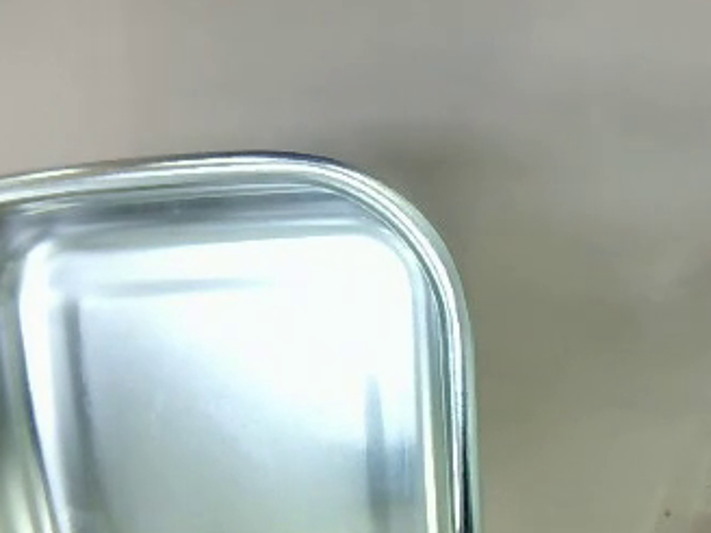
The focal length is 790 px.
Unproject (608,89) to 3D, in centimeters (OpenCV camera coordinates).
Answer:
(9.7, -7.1, 29.2)

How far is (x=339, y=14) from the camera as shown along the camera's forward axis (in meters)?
0.31

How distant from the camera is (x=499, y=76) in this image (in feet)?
0.98

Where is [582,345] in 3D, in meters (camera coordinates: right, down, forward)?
(0.090, 0.031, 0.302)

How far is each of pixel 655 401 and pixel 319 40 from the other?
199 millimetres

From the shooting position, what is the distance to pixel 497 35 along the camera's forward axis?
0.30 meters

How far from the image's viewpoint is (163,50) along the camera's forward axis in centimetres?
31.9

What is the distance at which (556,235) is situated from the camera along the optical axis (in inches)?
11.81

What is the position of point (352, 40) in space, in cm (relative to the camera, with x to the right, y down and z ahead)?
(-0.2, -9.1, 30.7)

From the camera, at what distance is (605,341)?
300 mm

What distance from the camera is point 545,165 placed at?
0.30m

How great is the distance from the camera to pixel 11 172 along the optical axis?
0.34 m

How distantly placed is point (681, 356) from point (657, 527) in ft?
0.25

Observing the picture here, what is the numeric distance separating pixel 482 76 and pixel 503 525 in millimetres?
185

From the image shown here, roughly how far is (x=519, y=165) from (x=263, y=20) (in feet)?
0.39

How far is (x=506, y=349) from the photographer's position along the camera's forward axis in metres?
0.31

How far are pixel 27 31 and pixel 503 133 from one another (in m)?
0.22
